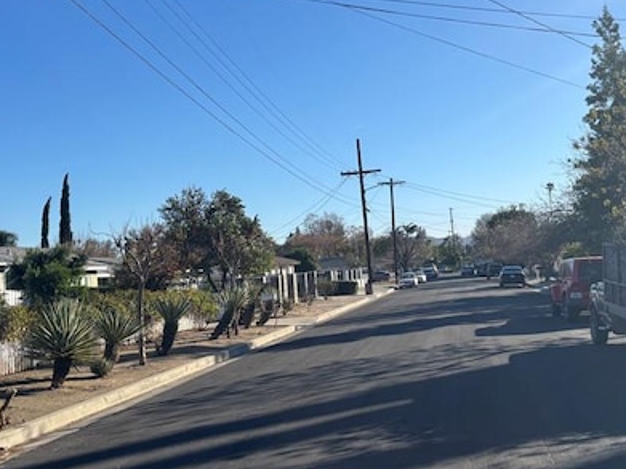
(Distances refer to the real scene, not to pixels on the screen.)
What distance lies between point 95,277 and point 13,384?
28.8m

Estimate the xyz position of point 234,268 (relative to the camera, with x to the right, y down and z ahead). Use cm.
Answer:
(-366, 156, 4064)

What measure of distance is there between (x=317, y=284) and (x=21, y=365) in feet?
146

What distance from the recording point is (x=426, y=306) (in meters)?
40.8

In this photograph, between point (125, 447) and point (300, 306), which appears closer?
point (125, 447)

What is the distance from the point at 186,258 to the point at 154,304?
15.9 metres

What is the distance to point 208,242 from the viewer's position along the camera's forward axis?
132 feet

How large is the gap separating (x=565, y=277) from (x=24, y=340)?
685 inches

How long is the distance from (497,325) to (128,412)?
592 inches

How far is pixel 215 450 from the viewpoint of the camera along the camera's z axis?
9647mm

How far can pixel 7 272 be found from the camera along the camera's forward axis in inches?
1416

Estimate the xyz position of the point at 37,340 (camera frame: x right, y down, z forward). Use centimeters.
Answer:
(-493, 189, 1566)

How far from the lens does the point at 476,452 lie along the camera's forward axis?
8.74 meters

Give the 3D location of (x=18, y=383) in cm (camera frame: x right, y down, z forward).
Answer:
(-574, 290, 1707)

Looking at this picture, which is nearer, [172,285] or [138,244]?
[138,244]

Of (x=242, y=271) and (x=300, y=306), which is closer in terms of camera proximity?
(x=242, y=271)

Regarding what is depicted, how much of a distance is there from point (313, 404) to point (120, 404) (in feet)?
13.4

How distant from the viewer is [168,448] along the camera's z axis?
393 inches

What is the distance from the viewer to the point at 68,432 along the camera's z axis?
12070 mm

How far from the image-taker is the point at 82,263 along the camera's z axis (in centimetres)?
3510

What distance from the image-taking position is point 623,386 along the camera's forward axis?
12804 mm

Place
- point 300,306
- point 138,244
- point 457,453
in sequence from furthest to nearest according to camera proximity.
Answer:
point 300,306, point 138,244, point 457,453

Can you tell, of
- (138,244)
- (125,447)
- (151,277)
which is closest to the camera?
(125,447)
